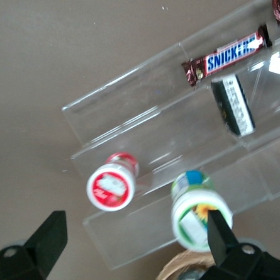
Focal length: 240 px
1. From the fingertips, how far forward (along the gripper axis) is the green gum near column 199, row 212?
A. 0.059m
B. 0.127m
A. 0.059m
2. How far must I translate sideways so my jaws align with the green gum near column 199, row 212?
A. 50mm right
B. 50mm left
A. 50mm right
